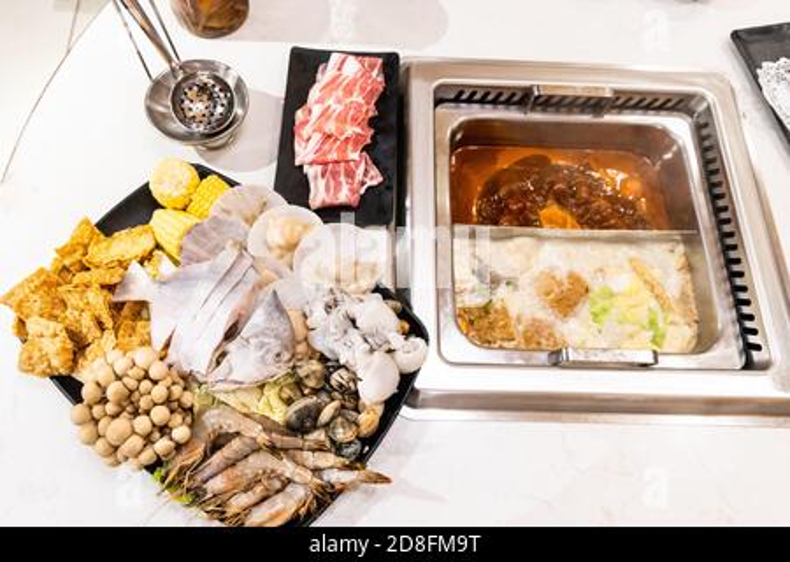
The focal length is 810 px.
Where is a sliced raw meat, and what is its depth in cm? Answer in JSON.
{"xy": [339, 130], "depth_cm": 77.1}
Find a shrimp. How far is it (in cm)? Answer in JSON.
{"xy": [230, 425], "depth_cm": 64.7}
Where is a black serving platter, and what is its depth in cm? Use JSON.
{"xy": [141, 216], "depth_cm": 75.2}
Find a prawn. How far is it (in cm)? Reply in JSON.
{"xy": [255, 471], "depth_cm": 63.9}
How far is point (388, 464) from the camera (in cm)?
69.8
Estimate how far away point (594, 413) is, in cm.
72.2
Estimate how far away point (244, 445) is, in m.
0.636
